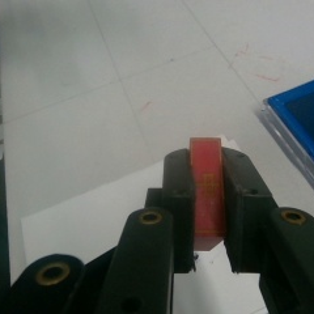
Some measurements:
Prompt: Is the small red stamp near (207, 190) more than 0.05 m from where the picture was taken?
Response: yes

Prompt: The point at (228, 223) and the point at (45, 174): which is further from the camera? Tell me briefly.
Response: Looks like the point at (45, 174).

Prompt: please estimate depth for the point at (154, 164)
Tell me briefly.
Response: Looks like 0.202 m.

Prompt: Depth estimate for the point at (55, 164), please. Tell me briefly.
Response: Roughly 0.219 m from the viewpoint.

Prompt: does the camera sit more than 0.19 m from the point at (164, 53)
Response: yes

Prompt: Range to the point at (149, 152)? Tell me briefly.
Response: 0.209 m from the camera.

